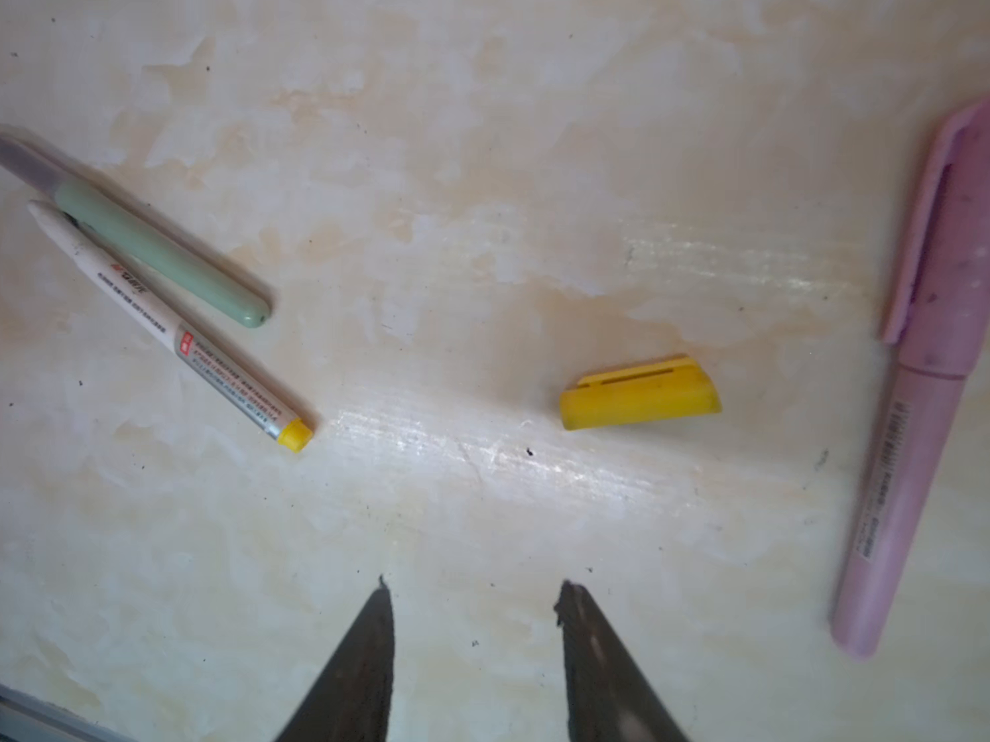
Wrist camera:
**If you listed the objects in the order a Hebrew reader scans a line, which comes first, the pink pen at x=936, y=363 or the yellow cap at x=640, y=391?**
The pink pen

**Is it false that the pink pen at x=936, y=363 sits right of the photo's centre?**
No

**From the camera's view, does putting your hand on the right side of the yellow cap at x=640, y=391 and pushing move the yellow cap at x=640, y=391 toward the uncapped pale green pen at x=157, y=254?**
Yes

